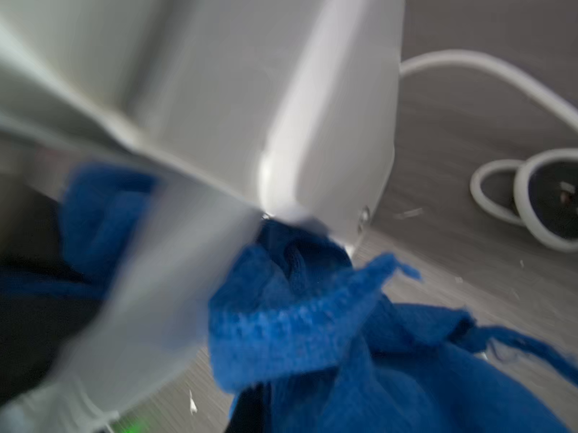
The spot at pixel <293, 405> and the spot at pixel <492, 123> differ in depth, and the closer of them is the spot at pixel <293, 405>.
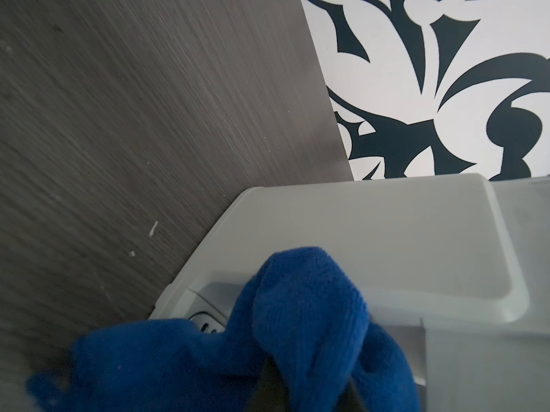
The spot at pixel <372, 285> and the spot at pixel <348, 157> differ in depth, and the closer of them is the spot at pixel <372, 285>.
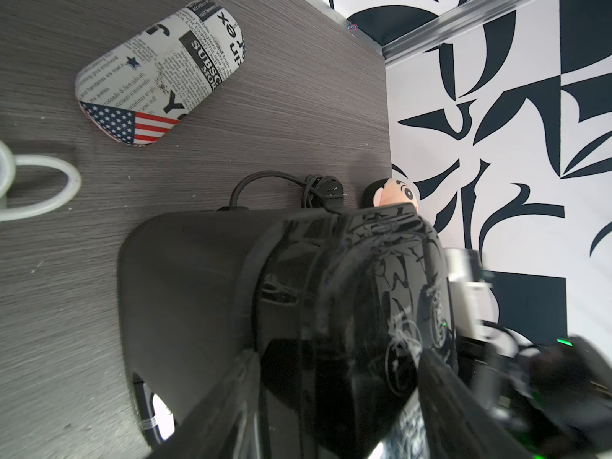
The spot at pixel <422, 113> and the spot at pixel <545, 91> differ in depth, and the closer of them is the spot at pixel <545, 91>.
